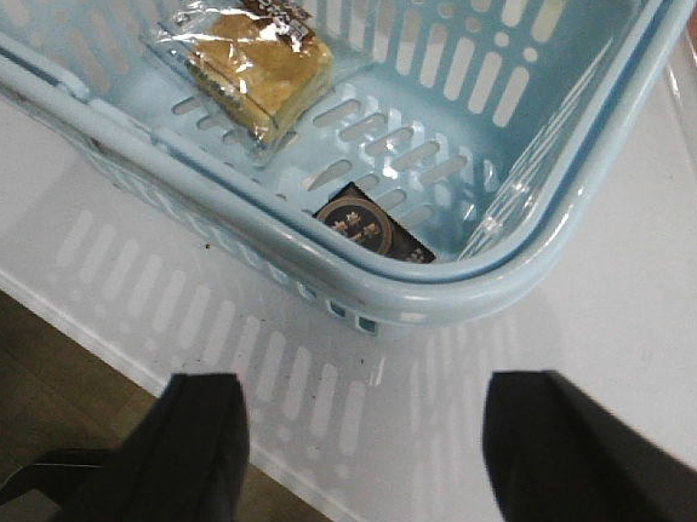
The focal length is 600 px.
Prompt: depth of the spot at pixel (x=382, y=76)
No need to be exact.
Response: around 17 inches

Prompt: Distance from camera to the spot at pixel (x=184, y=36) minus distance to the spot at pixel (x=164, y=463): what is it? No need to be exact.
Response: around 12 inches

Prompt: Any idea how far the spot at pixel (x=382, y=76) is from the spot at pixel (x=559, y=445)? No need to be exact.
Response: around 15 inches

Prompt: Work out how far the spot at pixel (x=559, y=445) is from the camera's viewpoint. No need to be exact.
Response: around 4 inches

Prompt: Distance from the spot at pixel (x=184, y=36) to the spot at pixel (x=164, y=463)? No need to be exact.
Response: around 14 inches

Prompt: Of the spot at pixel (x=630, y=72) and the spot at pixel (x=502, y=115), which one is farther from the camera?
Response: the spot at pixel (x=502, y=115)

